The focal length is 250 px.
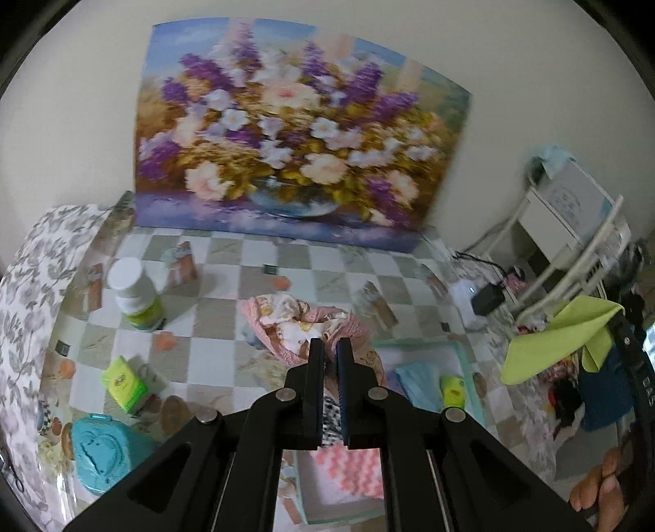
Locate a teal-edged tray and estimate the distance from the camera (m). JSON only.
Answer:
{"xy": [461, 348], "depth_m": 0.387}

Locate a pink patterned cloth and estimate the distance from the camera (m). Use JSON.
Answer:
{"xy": [295, 323], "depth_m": 0.138}

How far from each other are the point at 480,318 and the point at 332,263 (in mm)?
336

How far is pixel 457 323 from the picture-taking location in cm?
46.7

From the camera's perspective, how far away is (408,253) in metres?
0.564

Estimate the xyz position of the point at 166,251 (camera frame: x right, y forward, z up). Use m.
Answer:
(-0.286, 0.383, 0.054)

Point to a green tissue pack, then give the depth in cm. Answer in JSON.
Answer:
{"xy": [123, 383], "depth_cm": 21.4}

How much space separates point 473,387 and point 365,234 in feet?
1.195

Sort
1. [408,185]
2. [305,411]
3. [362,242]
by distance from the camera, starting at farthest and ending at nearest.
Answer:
[362,242]
[408,185]
[305,411]

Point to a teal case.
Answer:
(102,454)

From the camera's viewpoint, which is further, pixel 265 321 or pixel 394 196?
pixel 394 196

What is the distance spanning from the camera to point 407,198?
476 mm

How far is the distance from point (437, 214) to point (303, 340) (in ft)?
1.975

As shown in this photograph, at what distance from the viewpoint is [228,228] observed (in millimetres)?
445

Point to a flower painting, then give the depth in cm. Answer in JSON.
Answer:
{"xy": [295, 135], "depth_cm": 36.5}

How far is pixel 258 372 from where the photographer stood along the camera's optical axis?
309 millimetres

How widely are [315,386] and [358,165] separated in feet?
1.383

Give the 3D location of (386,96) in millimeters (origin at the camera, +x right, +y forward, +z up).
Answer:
(104, 339, 319)

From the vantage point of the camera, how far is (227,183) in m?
0.392

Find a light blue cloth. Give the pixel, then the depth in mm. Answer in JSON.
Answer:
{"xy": [418, 381], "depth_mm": 325}

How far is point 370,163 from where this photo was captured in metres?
0.418

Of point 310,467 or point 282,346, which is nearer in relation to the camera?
point 282,346

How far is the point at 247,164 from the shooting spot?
0.379 meters
